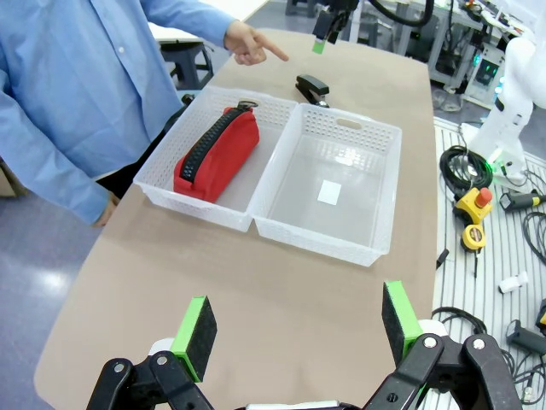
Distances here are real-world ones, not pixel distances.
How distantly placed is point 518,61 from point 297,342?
760 millimetres

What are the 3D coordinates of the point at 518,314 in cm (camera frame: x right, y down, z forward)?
(59.0, 25.4, 55.6)

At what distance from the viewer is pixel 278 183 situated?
565 mm

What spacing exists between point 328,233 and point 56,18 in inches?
24.24

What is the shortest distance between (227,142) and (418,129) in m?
0.468

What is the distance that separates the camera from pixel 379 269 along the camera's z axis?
49.1 cm

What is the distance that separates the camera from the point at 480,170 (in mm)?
762

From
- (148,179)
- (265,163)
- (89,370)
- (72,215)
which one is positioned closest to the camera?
(89,370)

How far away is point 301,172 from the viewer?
599mm

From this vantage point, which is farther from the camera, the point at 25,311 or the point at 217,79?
the point at 25,311

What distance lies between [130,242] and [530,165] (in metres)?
1.204

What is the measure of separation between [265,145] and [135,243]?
1.069 feet

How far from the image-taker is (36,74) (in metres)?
0.389

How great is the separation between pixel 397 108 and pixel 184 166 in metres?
0.552

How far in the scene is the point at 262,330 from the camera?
0.437 meters

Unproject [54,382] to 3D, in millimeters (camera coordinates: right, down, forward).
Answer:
(-368, 286, 363)

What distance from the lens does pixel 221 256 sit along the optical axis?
0.503 metres

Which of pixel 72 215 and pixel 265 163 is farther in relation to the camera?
pixel 72 215

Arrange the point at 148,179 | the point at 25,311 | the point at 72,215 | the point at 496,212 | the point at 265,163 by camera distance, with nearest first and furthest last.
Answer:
the point at 148,179, the point at 265,163, the point at 496,212, the point at 25,311, the point at 72,215

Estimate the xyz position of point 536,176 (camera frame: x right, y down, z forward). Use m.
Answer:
(0.874, -0.113, 0.770)

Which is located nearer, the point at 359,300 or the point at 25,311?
the point at 359,300

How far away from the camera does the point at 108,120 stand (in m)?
0.556

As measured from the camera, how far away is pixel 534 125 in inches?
76.27
